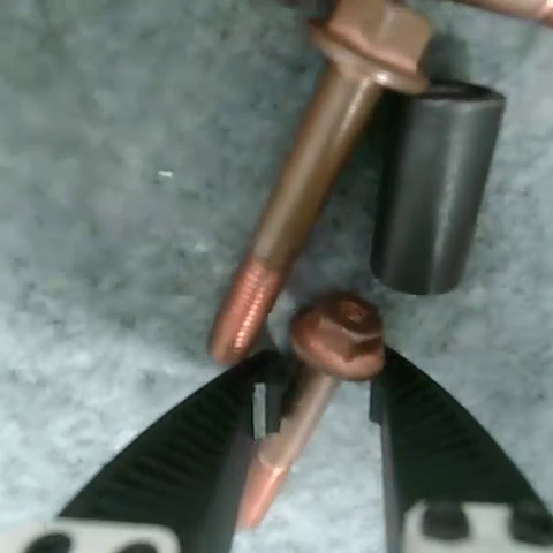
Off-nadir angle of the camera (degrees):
31
